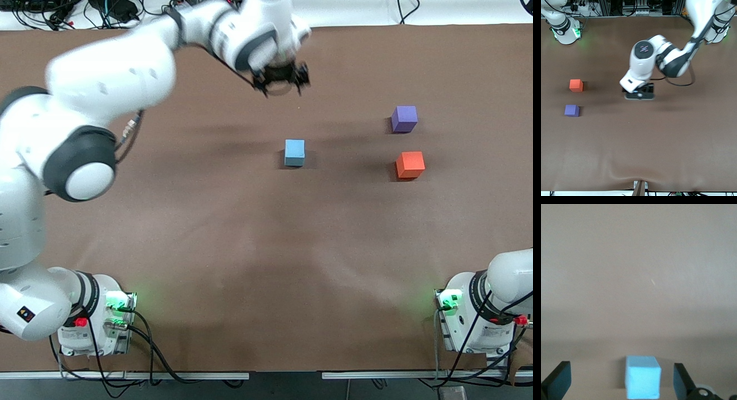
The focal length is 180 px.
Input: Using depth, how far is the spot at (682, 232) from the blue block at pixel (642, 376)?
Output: 29.3 cm
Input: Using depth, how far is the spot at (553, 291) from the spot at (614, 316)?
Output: 13.0 cm
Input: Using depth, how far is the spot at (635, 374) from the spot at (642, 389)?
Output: 3.1 cm
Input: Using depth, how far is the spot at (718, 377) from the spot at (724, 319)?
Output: 13.0 cm
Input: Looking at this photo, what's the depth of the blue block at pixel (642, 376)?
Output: 30.7 cm
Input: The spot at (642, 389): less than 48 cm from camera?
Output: yes
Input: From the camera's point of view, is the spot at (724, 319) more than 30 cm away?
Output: yes
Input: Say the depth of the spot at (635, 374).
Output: 30.6 cm
